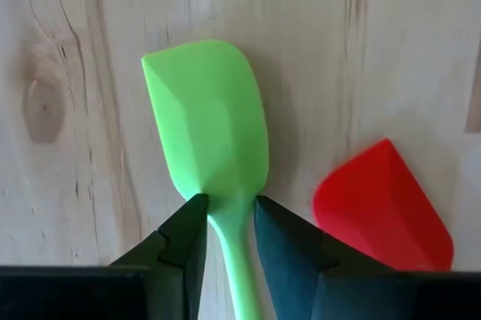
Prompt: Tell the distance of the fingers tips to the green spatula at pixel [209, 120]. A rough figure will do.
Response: 4 centimetres in a straight line.

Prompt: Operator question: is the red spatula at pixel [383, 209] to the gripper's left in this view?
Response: no

